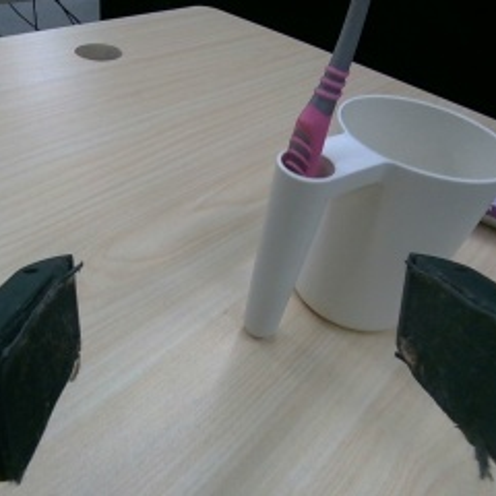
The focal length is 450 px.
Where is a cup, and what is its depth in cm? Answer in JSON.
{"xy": [408, 207], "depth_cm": 17.6}
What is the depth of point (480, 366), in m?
0.073
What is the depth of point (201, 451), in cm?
17.7
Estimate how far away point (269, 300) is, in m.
0.198
